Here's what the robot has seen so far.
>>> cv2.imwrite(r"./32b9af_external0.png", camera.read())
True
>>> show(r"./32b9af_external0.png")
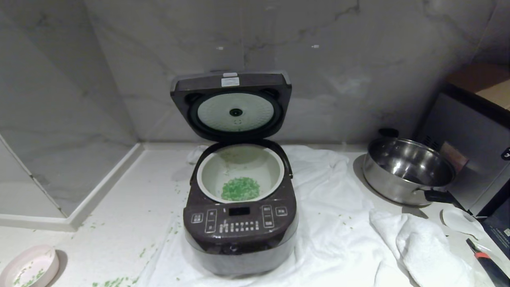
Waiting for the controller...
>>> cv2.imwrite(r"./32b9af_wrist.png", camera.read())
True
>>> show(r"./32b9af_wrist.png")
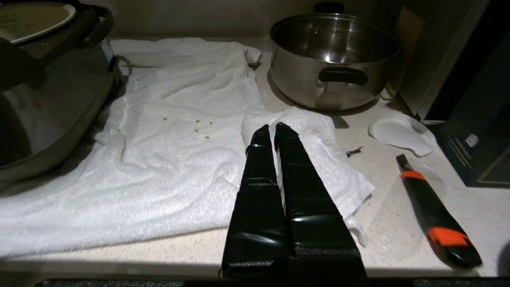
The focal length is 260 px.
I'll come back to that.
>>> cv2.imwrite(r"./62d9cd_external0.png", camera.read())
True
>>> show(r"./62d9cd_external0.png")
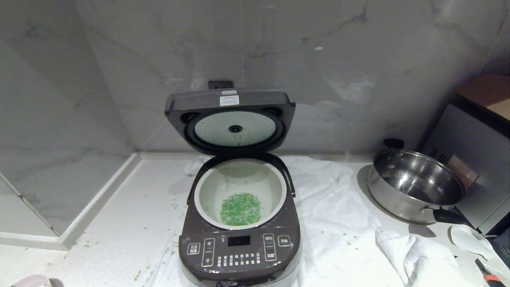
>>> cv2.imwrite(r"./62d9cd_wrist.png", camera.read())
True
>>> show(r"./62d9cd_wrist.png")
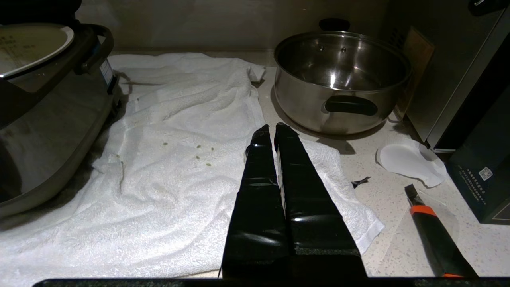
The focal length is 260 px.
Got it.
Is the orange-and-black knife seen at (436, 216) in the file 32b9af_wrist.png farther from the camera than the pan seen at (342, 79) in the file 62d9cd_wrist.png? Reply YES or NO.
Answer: NO
